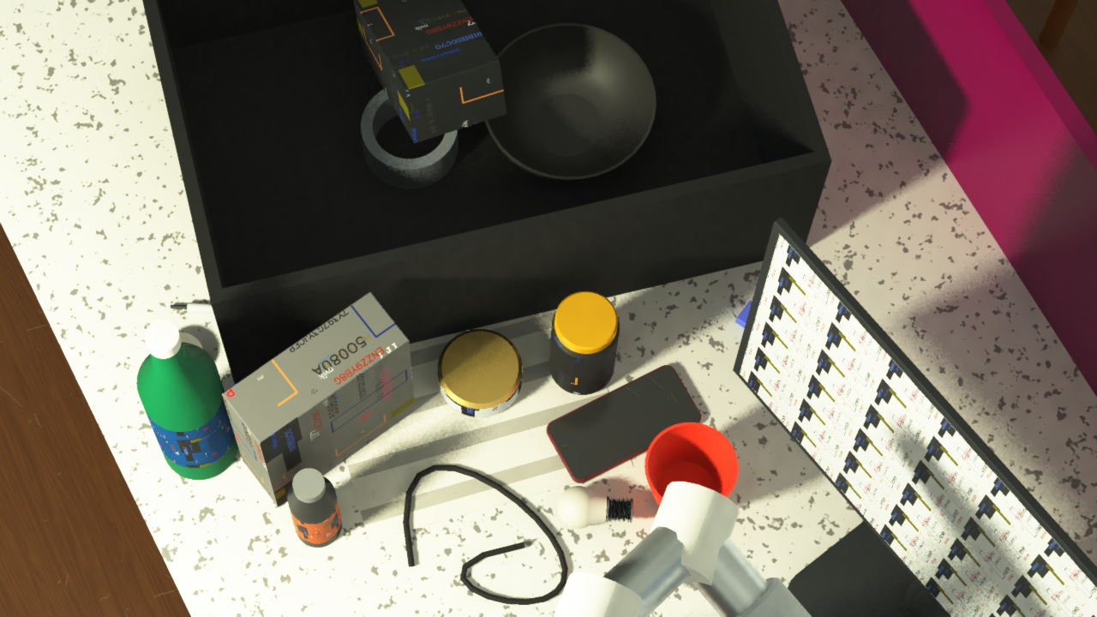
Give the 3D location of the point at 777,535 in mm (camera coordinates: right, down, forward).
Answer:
(227, 224, 2336)

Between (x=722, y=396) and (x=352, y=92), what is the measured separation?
1.675 feet

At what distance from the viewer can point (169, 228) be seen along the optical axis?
8.012 ft

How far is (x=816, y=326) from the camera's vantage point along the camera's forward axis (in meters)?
2.01

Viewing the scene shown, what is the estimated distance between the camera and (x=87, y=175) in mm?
2462

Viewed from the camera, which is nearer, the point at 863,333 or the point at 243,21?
the point at 863,333

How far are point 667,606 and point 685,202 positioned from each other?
0.40m

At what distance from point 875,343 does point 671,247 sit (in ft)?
1.49

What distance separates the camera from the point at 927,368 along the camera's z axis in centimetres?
240.5

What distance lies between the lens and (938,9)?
233.2 cm

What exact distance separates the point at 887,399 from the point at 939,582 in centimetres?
25.4

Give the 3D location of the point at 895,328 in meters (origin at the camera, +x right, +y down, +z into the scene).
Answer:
(0.355, 0.021, 2.420)

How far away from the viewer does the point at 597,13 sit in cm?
254.3

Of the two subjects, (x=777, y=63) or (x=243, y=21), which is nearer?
(x=777, y=63)

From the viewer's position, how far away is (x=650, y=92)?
244.8cm

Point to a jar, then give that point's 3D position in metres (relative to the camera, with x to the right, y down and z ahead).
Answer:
[584, 343], at (0.034, 0.033, 2.266)

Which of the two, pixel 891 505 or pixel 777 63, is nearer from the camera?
pixel 891 505

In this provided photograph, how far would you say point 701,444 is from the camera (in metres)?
2.32
